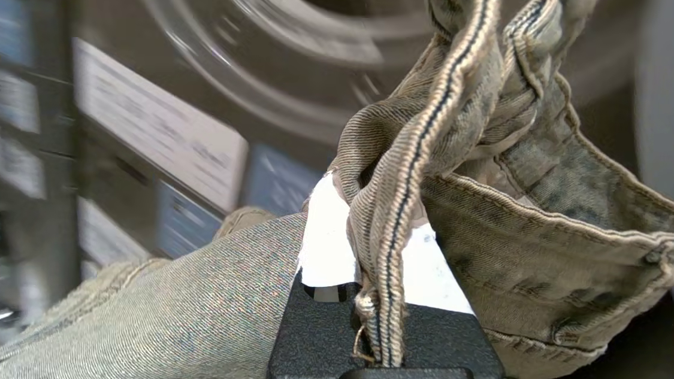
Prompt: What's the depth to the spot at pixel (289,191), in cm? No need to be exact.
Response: about 37 cm

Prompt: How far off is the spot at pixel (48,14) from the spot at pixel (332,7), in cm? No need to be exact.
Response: about 45 cm

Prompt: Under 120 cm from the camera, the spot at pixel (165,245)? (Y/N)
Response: Y

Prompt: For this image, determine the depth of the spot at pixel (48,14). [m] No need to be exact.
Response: about 0.52 m

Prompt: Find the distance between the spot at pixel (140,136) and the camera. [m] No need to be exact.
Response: about 0.47 m

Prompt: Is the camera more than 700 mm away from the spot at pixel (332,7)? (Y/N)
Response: N

